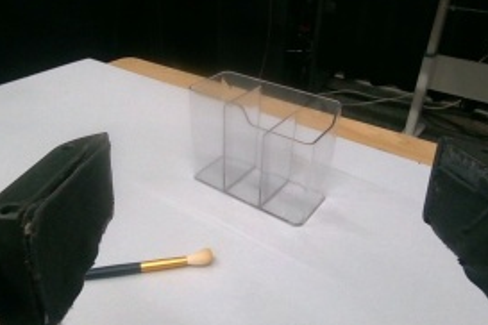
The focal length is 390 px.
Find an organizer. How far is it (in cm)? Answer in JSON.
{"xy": [263, 145], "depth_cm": 32.8}
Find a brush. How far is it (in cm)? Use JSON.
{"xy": [159, 265], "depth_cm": 29.6}
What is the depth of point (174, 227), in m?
0.342
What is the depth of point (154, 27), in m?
1.628
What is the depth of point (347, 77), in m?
2.360
